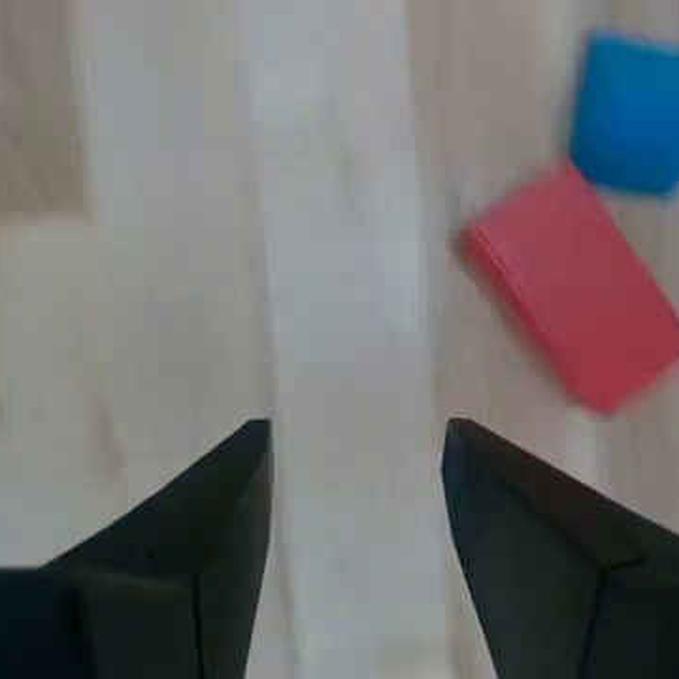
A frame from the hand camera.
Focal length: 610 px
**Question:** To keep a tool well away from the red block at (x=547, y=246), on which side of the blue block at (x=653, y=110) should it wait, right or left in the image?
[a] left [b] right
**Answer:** [b]

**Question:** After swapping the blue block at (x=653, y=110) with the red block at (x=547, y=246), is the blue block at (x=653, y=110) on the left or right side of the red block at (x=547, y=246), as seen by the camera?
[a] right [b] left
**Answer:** [b]

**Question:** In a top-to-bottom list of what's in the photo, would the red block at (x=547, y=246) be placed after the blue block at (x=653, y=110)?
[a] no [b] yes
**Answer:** [b]

